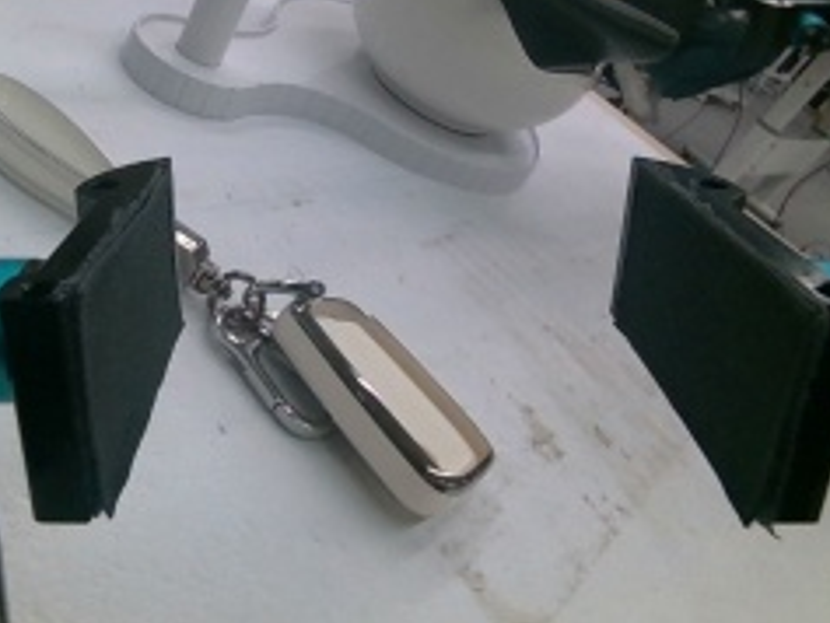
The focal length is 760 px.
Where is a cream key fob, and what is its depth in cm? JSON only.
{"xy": [411, 432], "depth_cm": 19.4}
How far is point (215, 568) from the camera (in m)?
0.162
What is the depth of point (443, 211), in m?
0.344
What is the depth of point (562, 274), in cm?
35.0
